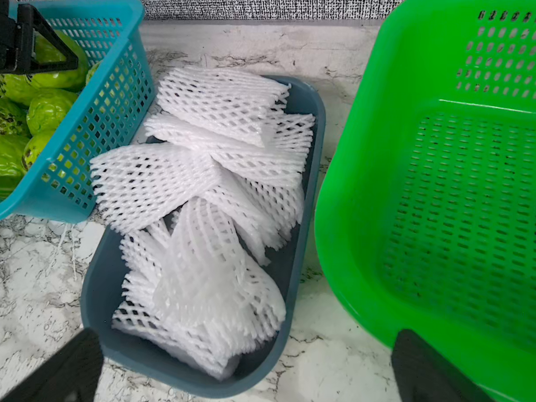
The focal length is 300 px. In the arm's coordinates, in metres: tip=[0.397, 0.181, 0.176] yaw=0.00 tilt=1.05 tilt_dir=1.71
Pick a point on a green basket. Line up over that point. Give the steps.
Green basket: pixel (521, 105)
Going straight down, the gripper lands at: (304, 369)
Gap right in the picture ≈ 0.215 m
Gap up in the picture ≈ 0.191 m
Picture right, in the arm's axes = (cos(yaw), sin(yaw)) = (cos(0.00), sin(0.00)) = (1.000, 0.000)
Picture up, in the arm's axes = (-sin(yaw), cos(yaw)) = (0.000, 1.000)
Move = gap right * picture right + gap up * picture up = 0.215 * (1.000, 0.000) + 0.191 * (0.000, 1.000) = (0.215, 0.191) m
New position = tip + move = (0.397, 0.181) + (0.215, 0.191) = (0.612, 0.372) m
Distance to move = sqrt(0.215^2 + 0.191^2) = 0.288 m
Lined up before the move (within 0.02 m)? 0.288 >= 0.02, so no
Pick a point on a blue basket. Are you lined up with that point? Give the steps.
Blue basket: pixel (116, 98)
Going straight down, the gripper lands at: (304, 369)
Gap right in the picture ≈ -0.179 m
Gap up in the picture ≈ 0.240 m
Picture right, in the arm's axes = (cos(yaw), sin(yaw)) = (cos(0.00), sin(0.00)) = (1.000, 0.000)
Picture up, in the arm's axes = (-sin(yaw), cos(yaw)) = (0.000, 1.000)
Move = gap right * picture right + gap up * picture up = -0.179 * (1.000, 0.000) + 0.240 * (0.000, 1.000) = (-0.179, 0.240) m
New position = tip + move = (0.397, 0.181) + (-0.179, 0.240) = (0.218, 0.421) m
Distance to move = sqrt((-0.179)^2 + 0.240^2) = 0.299 m
Lined up (within 0.02 m)? 0.299 >= 0.02, so no
